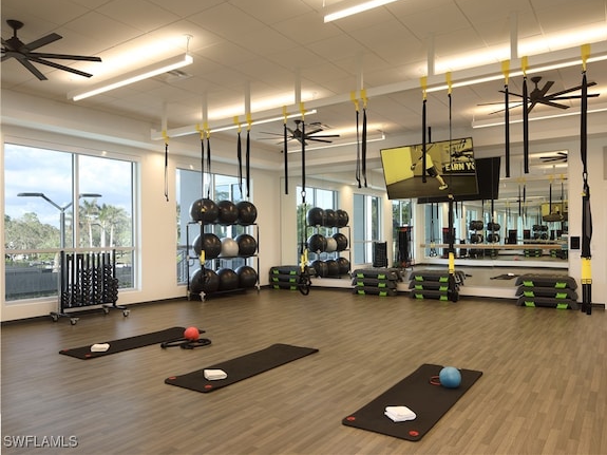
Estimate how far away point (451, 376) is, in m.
3.611
